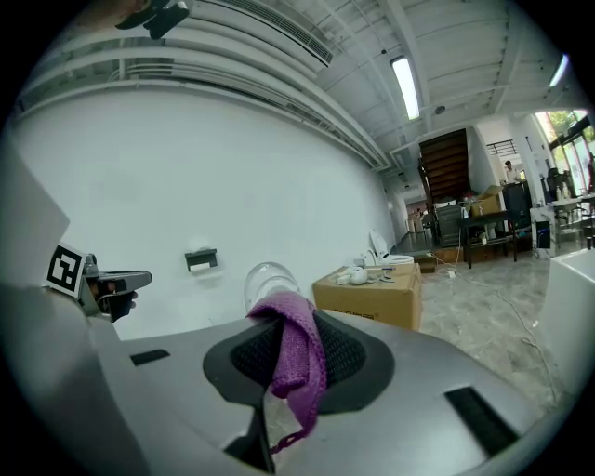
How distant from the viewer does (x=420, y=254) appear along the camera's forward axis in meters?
2.44

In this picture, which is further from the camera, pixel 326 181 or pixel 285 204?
pixel 326 181

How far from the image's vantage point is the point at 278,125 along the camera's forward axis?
1.30 m

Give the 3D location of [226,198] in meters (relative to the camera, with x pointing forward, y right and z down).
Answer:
(0.877, -0.506, -0.285)

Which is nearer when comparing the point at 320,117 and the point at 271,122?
the point at 271,122

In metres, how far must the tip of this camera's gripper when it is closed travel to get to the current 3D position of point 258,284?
0.63

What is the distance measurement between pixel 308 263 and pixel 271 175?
852 millimetres

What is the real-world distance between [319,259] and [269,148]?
1182 millimetres

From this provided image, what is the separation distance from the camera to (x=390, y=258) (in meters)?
2.13

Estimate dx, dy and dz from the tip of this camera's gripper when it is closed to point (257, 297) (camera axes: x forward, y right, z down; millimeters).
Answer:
(539, -201, 223)

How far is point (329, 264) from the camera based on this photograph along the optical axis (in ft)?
4.86

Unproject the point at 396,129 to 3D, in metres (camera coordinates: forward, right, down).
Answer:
(2.087, 1.928, -2.235)

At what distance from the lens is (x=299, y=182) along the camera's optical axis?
4.505 feet

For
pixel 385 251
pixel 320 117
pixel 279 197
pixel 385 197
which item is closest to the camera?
pixel 279 197

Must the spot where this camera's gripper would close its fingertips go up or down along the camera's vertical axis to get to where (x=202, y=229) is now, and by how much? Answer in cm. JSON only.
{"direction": "up", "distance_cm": 12.1}

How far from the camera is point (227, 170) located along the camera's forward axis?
2.940 feet

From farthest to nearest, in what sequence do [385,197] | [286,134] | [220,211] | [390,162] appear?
[385,197] > [390,162] > [286,134] > [220,211]

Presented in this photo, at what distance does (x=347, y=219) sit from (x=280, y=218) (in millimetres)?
1099

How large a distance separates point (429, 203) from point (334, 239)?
4.29 metres

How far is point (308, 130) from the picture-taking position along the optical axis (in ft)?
5.42

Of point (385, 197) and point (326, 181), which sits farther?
point (385, 197)

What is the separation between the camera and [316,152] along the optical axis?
65.67 inches

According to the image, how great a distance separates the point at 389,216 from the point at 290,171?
11.429ft

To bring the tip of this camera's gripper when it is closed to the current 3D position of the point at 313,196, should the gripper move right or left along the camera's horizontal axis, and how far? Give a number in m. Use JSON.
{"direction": "right", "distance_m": 0.147}

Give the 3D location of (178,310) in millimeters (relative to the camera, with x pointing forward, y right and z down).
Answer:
(589, -681, 392)

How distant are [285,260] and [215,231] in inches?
22.24

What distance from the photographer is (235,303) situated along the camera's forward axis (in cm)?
81.2
